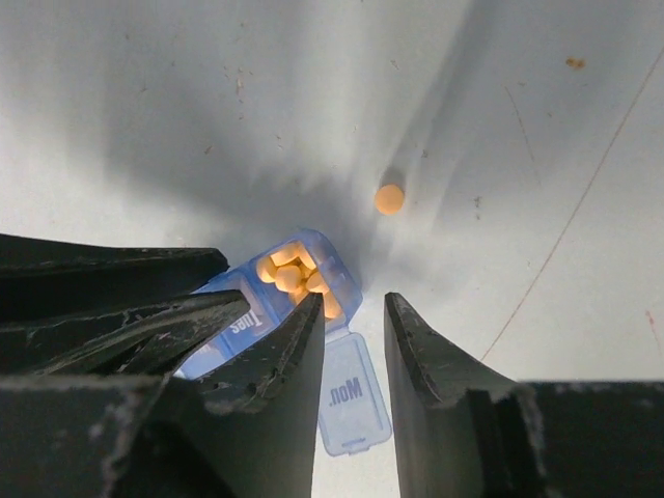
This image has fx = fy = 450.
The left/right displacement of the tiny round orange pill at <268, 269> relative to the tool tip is 1.3 inches to the left.
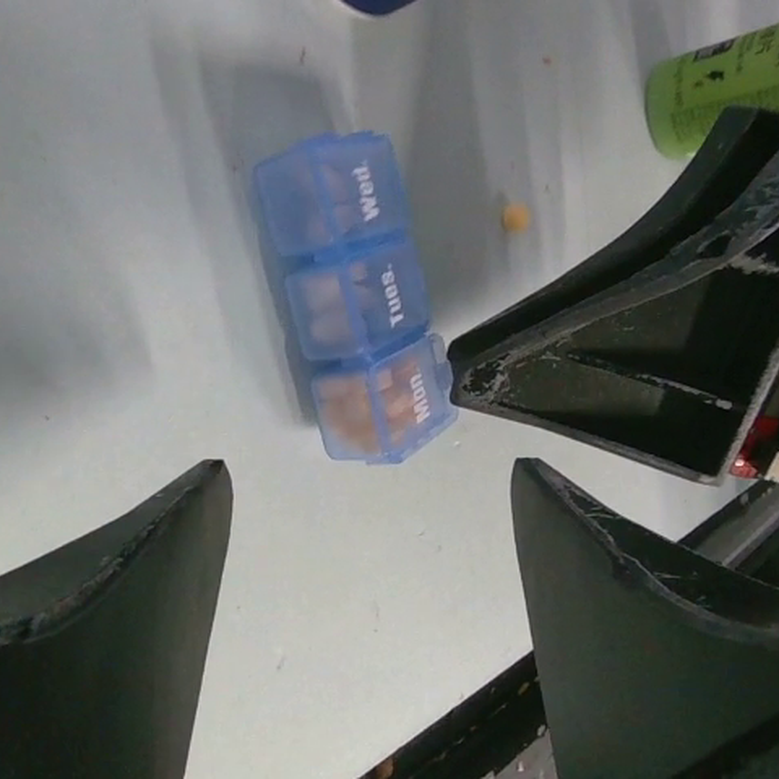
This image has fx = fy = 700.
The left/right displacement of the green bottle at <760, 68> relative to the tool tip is 6.7 inches to the right.
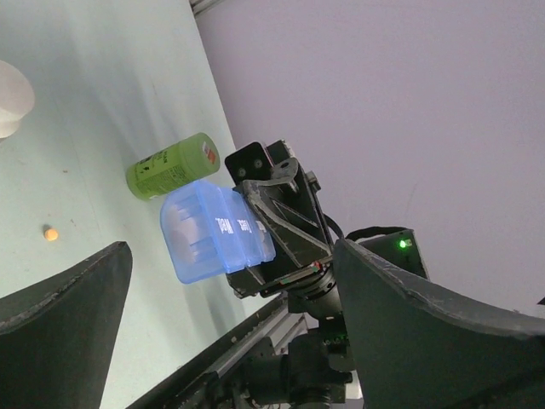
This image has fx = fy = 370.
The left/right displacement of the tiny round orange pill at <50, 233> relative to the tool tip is 6.4 inches to the left.
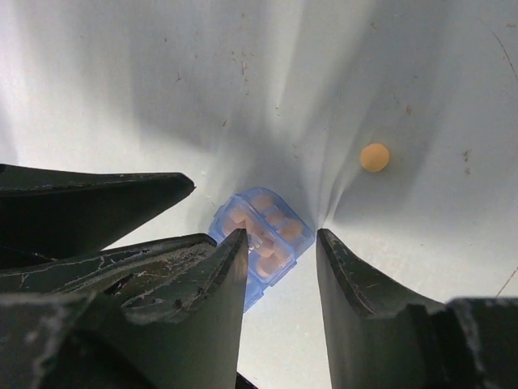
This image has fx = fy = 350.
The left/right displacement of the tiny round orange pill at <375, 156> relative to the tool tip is 1.4 inches to the right.
